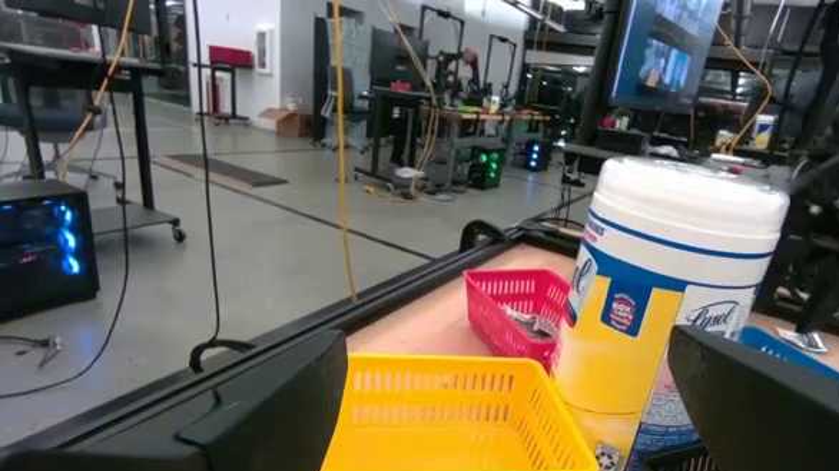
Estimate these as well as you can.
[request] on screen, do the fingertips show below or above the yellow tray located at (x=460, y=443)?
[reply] above
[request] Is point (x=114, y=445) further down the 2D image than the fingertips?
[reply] yes
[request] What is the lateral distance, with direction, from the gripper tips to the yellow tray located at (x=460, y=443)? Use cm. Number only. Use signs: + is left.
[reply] +1.2
